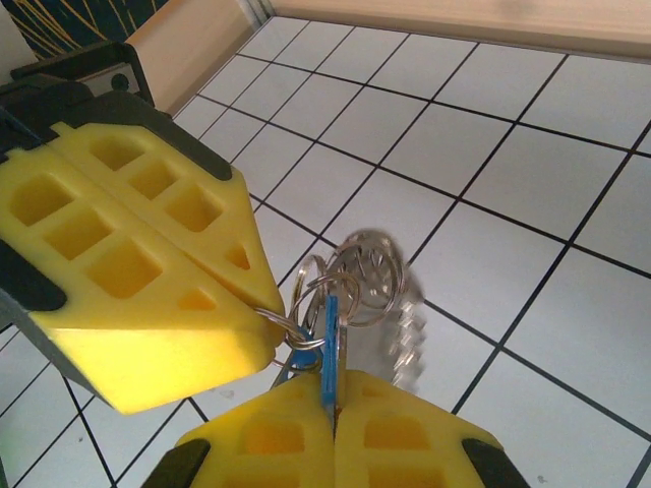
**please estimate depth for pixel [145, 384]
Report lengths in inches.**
3.1

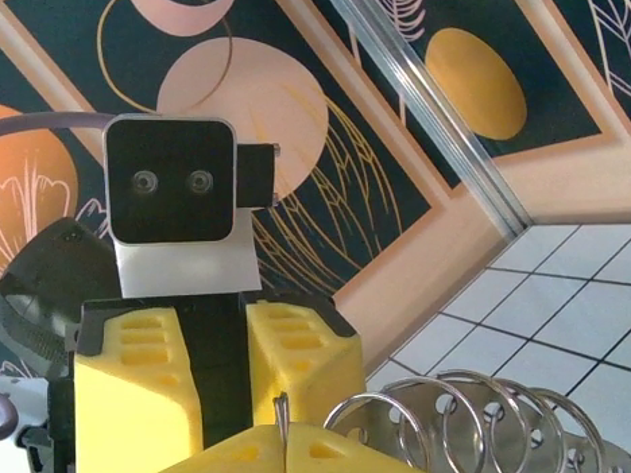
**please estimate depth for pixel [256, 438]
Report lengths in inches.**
3.2

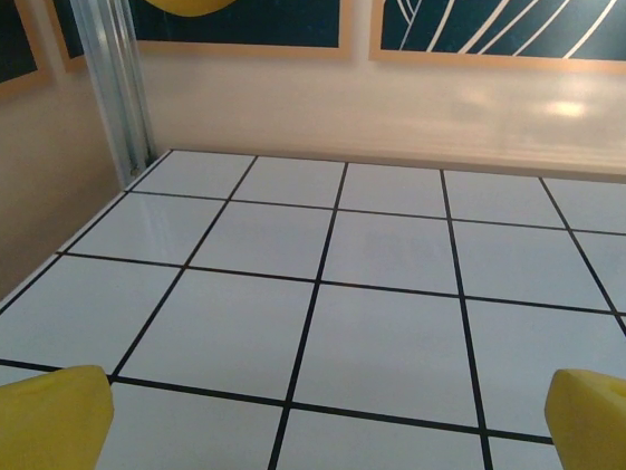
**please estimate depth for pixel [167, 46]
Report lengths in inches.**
18.3

